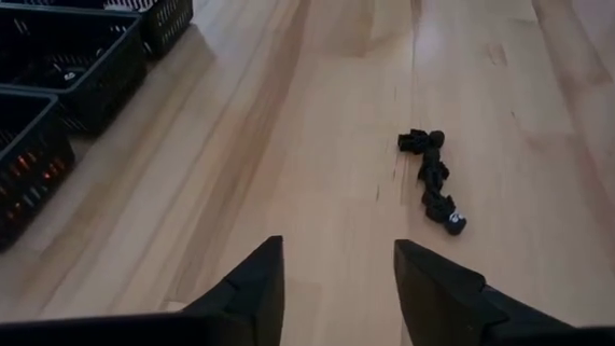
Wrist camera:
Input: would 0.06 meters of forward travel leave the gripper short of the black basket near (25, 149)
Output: yes
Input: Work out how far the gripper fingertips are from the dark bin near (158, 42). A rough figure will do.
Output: 0.33 meters
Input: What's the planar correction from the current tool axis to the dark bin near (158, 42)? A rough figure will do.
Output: left 0.17 meters, then up 0.08 meters
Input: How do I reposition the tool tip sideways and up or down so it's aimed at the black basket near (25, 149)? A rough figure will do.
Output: left 0.20 meters, then up 0.01 meters
